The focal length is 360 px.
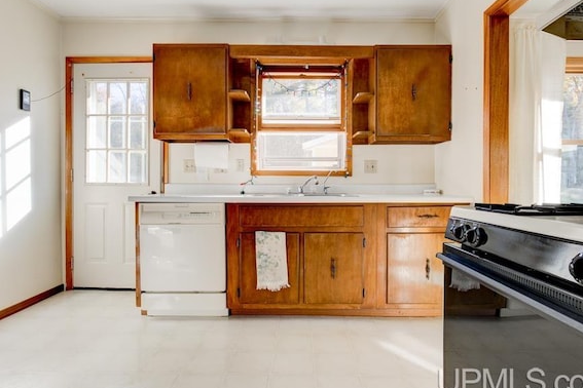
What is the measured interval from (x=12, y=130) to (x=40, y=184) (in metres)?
0.51

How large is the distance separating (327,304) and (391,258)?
57cm

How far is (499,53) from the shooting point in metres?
2.30

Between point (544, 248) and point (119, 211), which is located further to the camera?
point (119, 211)

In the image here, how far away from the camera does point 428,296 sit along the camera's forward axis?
2.62 meters

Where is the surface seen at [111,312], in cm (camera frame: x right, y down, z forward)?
(-140, 93, 283)

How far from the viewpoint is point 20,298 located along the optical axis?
113 inches

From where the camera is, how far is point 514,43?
106 inches

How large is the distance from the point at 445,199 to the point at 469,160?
336 mm

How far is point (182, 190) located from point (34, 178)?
1.19 meters

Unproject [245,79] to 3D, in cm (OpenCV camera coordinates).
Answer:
(-40, -100, 315)

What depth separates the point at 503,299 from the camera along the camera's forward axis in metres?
0.98

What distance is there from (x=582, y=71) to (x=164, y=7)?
12.3 feet

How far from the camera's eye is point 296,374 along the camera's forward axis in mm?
1888

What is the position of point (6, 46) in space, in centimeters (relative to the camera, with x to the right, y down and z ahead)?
(-214, -111, 275)

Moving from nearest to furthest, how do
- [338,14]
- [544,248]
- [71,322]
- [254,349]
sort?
[544,248]
[254,349]
[71,322]
[338,14]

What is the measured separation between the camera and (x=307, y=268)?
8.59ft

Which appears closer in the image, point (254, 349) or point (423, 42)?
point (254, 349)

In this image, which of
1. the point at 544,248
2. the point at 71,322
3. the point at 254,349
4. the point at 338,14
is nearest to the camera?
the point at 544,248

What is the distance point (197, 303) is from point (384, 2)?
2.82 m

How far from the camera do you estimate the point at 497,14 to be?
230cm

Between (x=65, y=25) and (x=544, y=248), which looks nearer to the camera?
(x=544, y=248)

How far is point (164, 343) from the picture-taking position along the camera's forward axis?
7.49 ft
